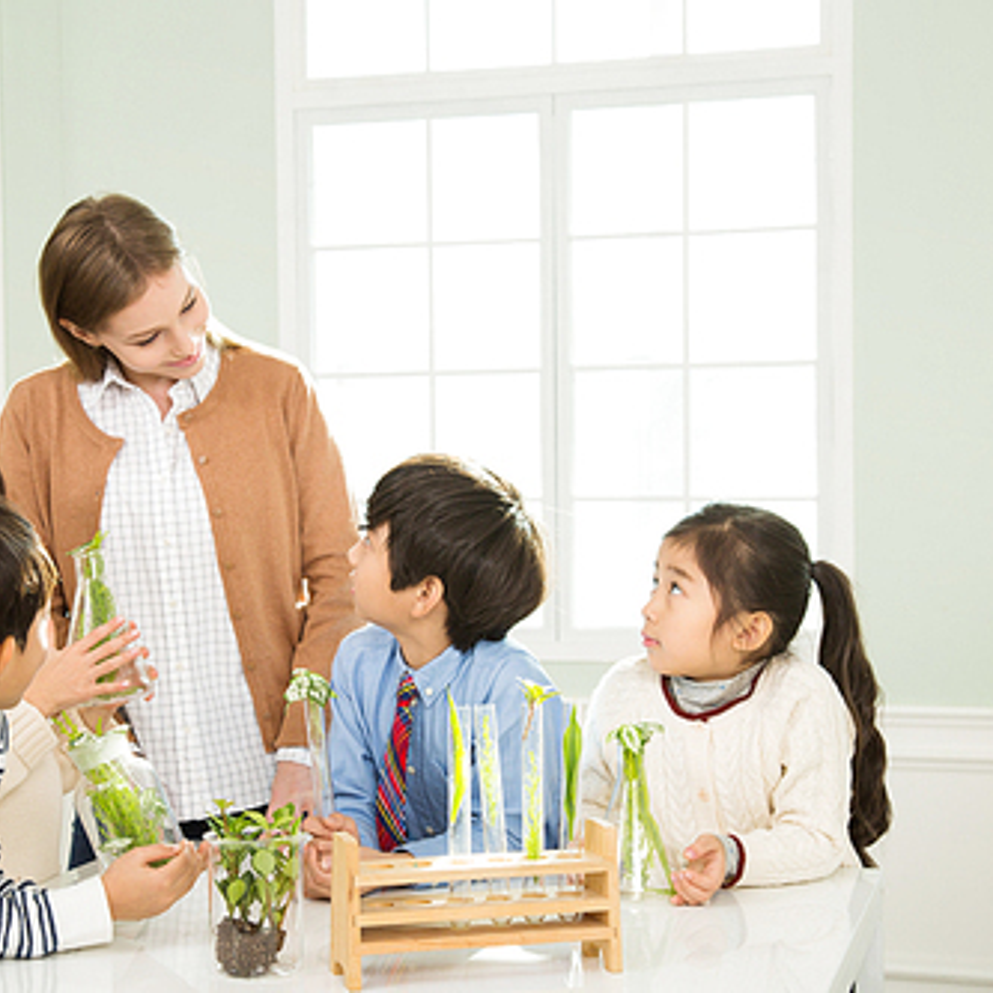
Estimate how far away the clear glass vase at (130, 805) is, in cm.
139.5
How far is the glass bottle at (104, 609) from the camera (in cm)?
148.6
